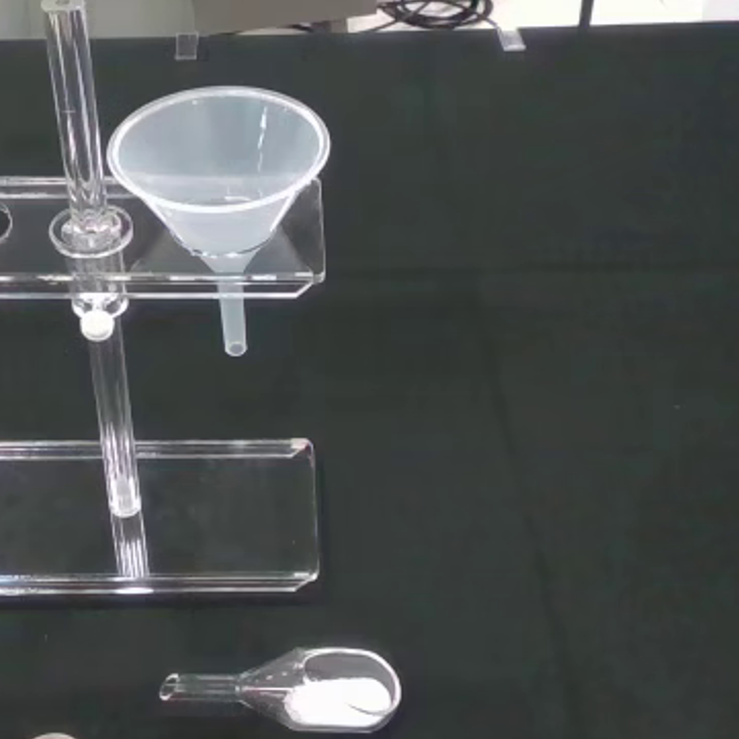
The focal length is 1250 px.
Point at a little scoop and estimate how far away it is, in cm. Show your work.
Pixel: (293, 690)
Edges: (160, 689), (400, 689)
Size in the image = 400 - 160 = 240 px
Actual size ≈ 10.8 cm
Distance from the camera = focal length * actual size / size in the image = 1250 * 10.8 / 240 = 56.2 cm
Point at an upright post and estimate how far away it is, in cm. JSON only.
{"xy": [78, 121], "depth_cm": 49.3}
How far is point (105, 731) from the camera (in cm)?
55.4
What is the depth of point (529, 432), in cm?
69.4
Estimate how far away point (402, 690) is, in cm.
56.8
